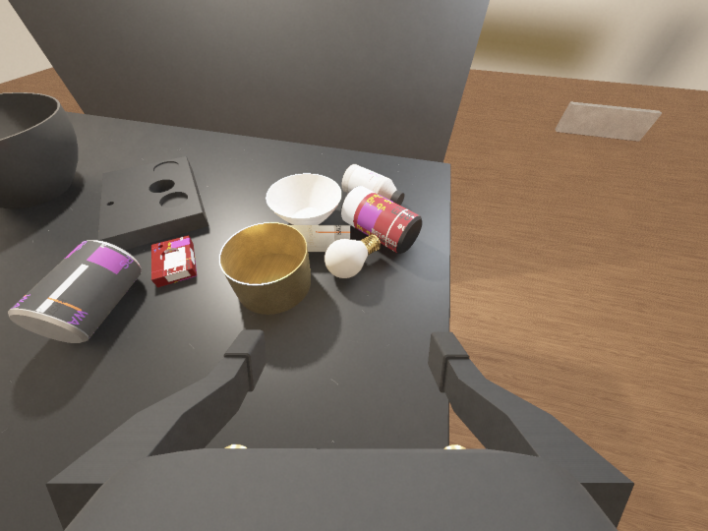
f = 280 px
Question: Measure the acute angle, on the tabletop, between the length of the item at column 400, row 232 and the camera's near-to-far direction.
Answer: roughly 50 degrees

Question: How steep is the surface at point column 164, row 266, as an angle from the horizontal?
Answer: roughly 0 degrees

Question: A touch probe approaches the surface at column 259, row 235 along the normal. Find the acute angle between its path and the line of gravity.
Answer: roughly 90 degrees

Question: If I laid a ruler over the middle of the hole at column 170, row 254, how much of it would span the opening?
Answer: roughly 1 inch

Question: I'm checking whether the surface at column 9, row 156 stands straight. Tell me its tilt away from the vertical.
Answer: roughly 9 degrees

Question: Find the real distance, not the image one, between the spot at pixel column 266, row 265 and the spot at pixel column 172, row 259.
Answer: roughly 6 inches

